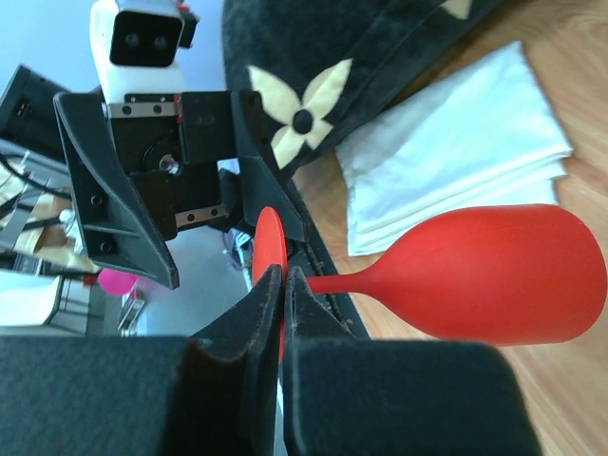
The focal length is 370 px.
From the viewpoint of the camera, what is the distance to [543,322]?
0.173 m

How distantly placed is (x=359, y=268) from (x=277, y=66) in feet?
0.857

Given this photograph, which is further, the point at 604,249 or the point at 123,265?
the point at 604,249

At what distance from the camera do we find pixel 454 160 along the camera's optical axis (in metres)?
0.403

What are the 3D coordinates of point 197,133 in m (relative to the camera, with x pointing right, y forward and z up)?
(-0.072, 0.256, 0.064)

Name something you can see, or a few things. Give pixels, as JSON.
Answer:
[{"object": "red wine glass", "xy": [494, 275]}]

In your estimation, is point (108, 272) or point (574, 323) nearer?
point (574, 323)

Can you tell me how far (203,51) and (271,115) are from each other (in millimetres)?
366

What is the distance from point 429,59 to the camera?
44.5 cm

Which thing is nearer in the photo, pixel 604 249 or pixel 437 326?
pixel 437 326

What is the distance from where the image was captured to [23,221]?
79.1cm

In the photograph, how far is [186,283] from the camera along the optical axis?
770 mm

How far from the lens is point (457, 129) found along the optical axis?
418 mm

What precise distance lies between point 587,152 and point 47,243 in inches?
74.74

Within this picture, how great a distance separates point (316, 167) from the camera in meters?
0.594

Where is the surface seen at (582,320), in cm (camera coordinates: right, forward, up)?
(13.5, 17.5, -4.5)

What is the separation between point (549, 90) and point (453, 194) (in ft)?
0.459

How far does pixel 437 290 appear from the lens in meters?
0.173
